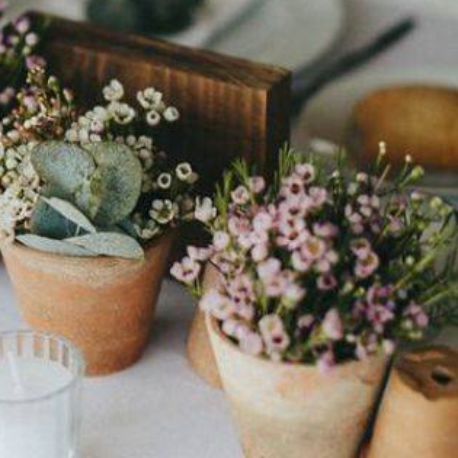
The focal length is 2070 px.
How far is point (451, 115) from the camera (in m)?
0.983
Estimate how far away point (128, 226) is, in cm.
84.6
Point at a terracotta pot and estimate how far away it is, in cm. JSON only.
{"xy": [90, 300], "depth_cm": 85.4}
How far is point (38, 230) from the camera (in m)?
0.848
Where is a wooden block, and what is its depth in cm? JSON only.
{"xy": [189, 86], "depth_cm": 90.1}
